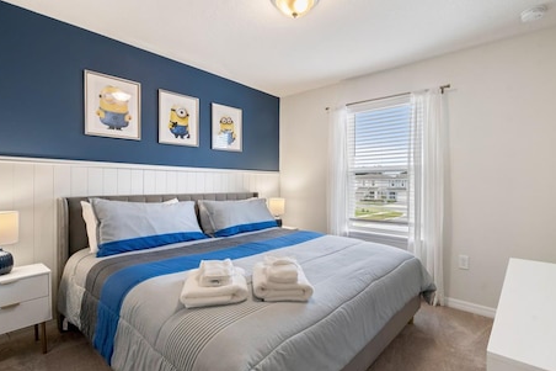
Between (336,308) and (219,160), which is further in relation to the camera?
(219,160)

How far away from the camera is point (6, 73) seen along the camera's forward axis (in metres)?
2.28

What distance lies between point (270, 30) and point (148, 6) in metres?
0.95

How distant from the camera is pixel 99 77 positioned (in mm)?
2702

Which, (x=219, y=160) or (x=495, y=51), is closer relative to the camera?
(x=495, y=51)

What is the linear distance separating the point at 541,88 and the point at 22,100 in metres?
4.19

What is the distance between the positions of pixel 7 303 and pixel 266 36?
268cm

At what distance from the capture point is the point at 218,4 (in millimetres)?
2141

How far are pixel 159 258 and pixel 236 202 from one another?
49.0 inches

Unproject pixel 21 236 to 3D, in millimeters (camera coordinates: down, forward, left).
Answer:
(359, 2381, 1896)

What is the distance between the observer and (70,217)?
251 cm

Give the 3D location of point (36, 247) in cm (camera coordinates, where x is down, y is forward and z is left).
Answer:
(45, 244, 184)

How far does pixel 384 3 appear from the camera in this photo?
2021 mm

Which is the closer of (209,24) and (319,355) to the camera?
(319,355)

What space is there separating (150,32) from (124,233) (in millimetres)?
1734

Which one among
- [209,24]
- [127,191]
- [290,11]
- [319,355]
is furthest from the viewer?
[127,191]

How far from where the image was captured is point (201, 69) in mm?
3466

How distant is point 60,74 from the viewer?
2519mm

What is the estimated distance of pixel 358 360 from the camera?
1639 mm

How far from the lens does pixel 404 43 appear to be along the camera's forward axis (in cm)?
263

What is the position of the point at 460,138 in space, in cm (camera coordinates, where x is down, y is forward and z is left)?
(-47, 278, -180)

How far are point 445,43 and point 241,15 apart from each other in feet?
6.21

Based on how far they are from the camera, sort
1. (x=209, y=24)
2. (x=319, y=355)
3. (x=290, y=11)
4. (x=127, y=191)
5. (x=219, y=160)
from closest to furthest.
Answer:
(x=319, y=355)
(x=290, y=11)
(x=209, y=24)
(x=127, y=191)
(x=219, y=160)
